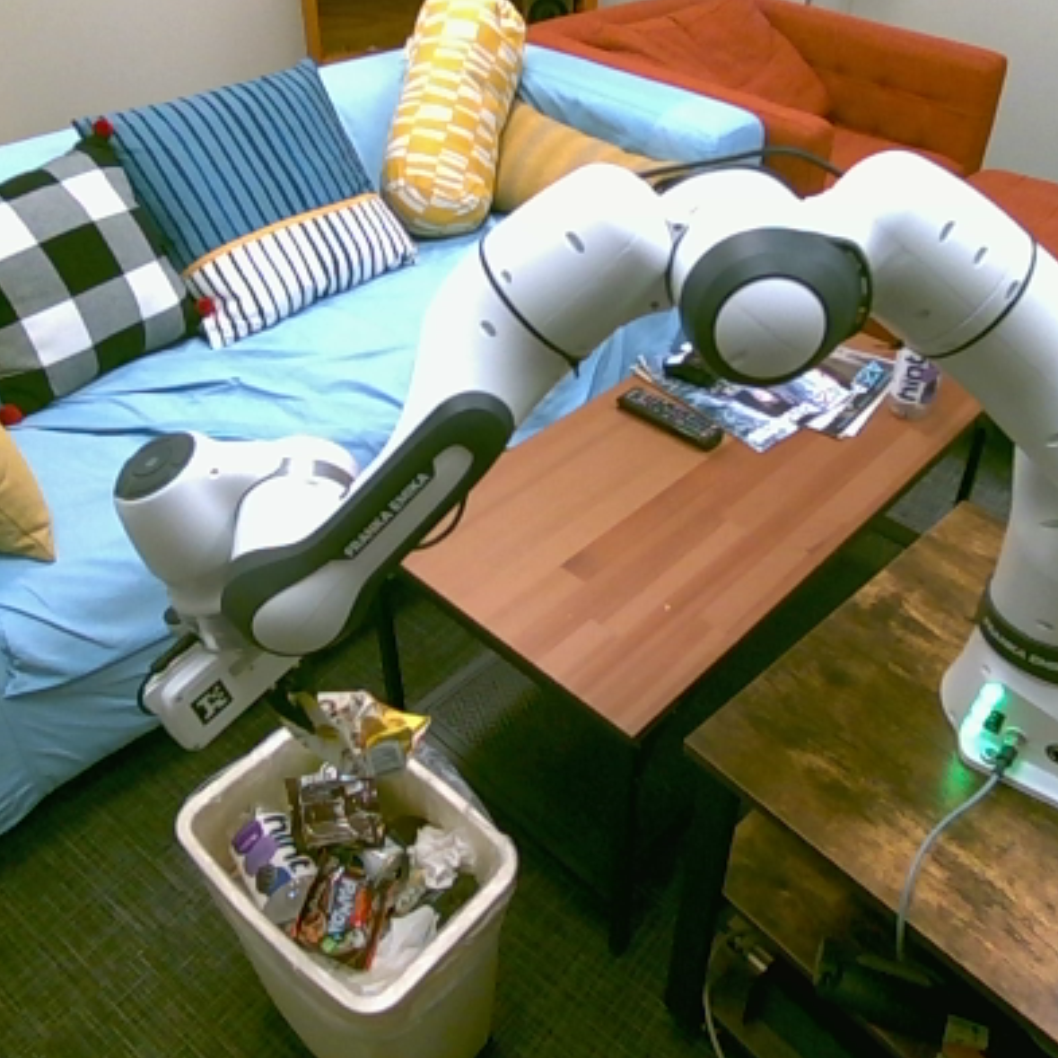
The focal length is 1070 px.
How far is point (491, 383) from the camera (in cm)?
72.4
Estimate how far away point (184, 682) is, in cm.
86.7
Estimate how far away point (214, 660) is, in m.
0.883
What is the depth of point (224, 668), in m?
0.897
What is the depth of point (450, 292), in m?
0.743
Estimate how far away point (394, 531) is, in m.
0.740
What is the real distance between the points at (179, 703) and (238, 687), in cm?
5.5
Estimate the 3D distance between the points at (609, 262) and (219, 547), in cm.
37.3
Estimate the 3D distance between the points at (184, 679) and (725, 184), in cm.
57.6
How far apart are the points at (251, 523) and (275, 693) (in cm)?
24.6
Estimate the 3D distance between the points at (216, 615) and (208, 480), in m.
0.123
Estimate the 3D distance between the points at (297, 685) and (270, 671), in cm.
4.8
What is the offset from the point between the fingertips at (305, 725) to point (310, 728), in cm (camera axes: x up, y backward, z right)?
0.1, 1.1, 0.8
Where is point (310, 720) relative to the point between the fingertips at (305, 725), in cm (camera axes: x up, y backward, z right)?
0.9, 1.4, 0.9
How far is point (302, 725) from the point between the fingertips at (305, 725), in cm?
2.1
